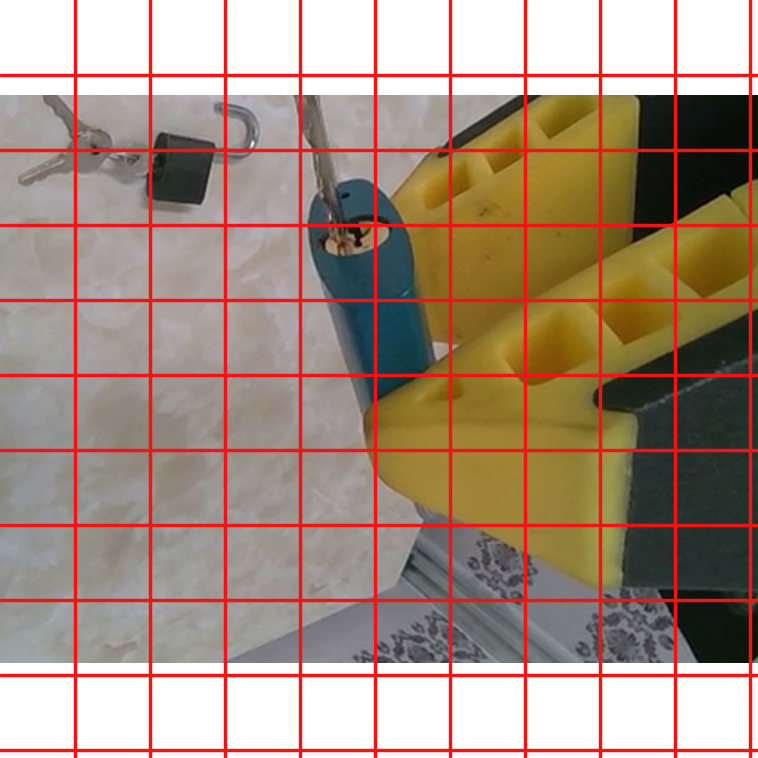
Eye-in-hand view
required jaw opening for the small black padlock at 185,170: 2.8 centimeters.
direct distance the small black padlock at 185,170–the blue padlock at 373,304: 25.9 centimeters.
